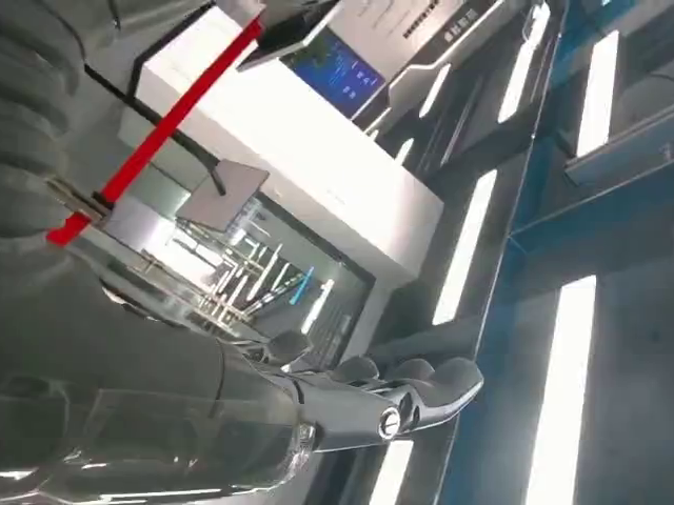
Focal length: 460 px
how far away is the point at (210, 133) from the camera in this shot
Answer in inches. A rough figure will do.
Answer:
The camera is 147 in from the point at (210, 133).
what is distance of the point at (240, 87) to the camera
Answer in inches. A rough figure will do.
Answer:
The point at (240, 87) sits about 148 in away.
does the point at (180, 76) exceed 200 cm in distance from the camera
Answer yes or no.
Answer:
Yes
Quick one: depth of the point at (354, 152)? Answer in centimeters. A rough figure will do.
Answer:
414 cm.
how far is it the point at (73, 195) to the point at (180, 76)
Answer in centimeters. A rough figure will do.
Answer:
Just about 250 cm.
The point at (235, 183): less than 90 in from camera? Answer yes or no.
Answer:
Yes
